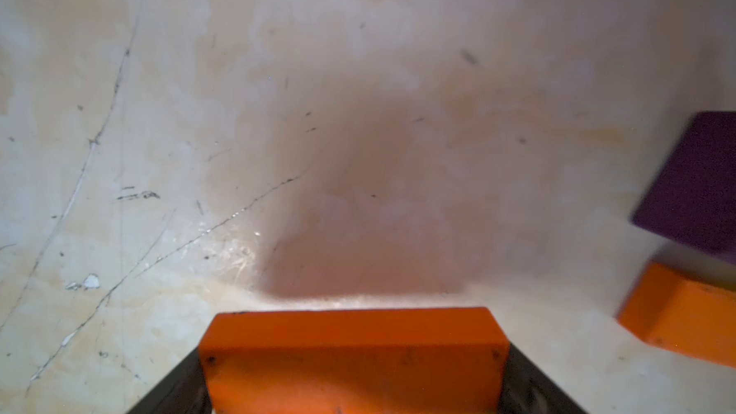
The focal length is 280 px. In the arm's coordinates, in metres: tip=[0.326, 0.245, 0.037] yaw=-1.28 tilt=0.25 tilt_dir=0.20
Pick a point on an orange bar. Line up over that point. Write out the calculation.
Orange bar: pixel (353, 363)
Going straight down, the gripper lands at: (341, 359)
Offset right in the picture ≈ 0.003 m
Offset up in the picture ≈ 0.007 m
Picture right, in the arm's axes = (cos(yaw), sin(yaw)) = (cos(-1.28), sin(-1.28)) = (0.287, -0.958)
Picture up, in the arm's axes = (-sin(yaw), cos(yaw)) = (0.958, 0.287)
Move = offset right × picture right + offset up × picture up = 0.003 × (0.287, -0.958) + 0.007 × (0.958, 0.287) = (0.008, -0.001) m
Goal = tip + move = (0.326, 0.245) + (0.008, -0.001) = (0.334, 0.244) m
Length of the move = √(0.008² + (-0.001)²) = 0.008 m
Lined up to begin with (within 0.02 m)? 0.008 < 0.02, so yes
